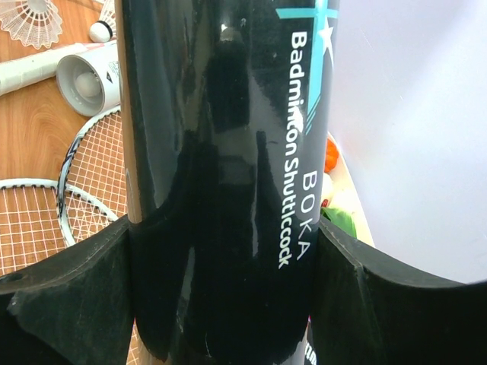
Question: Would the shuttlecock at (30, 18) need a longer hook than the black tube to pull it in to the camera?
Answer: yes

Question: Printed on a clear overhead transparency and flipped over, which side of the shuttlecock would the black tube show up on, right or left?
Answer: left

Question: Measured horizontally, which is nearer the right border of the photo: the shuttlecock or the black tube?
Answer: the black tube

Question: Is it correct to say that the shuttlecock sits nearer to the camera than the black tube?
Answer: no

